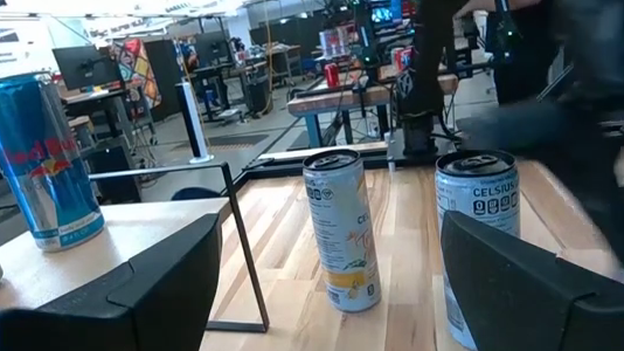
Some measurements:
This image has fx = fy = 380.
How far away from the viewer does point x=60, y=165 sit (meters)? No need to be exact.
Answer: 0.28
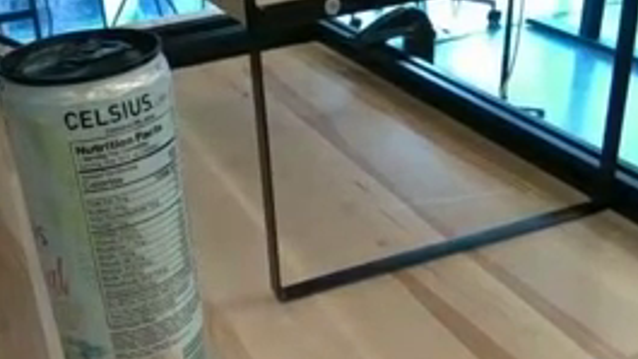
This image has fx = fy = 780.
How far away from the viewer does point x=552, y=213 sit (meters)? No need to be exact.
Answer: 0.46
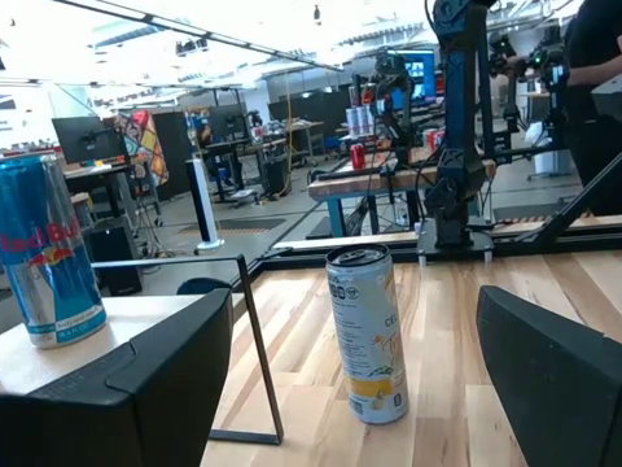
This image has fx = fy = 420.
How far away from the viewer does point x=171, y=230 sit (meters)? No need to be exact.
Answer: 5.12
